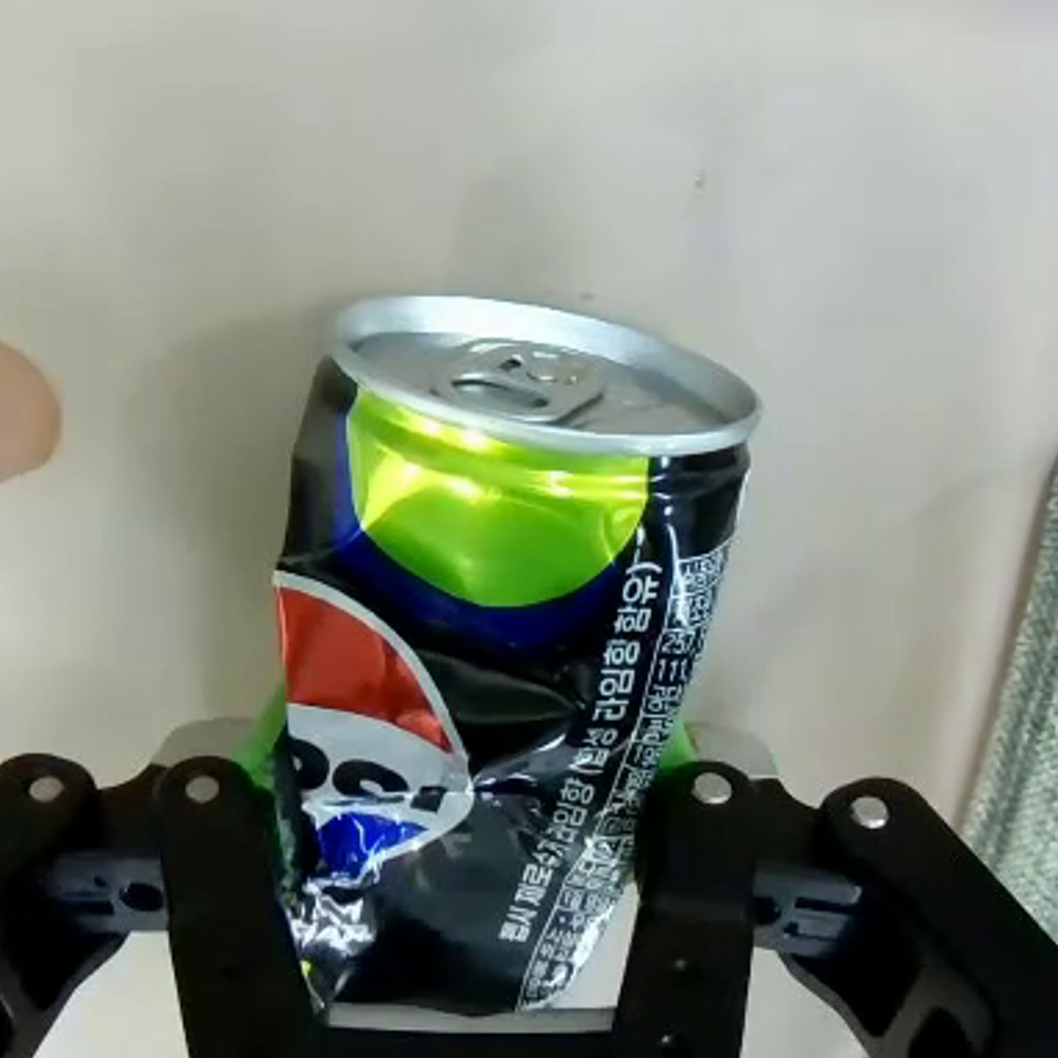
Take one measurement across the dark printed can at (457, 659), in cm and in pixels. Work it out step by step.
Real size: about 4.8 cm
Edge pixels: (281, 622), (679, 707)
Size in pixels = sqrt((679 - 281)^2 + (707 - 622)^2) = 407 px
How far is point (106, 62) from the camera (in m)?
0.139
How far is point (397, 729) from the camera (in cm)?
10.9
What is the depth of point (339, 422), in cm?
11.1
